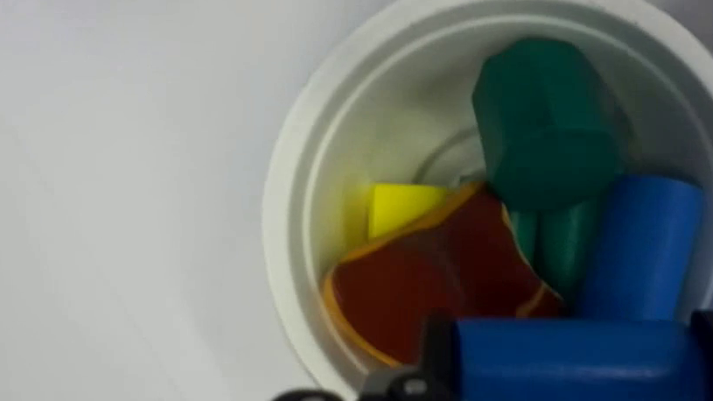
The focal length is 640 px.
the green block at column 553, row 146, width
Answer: 4.6 cm
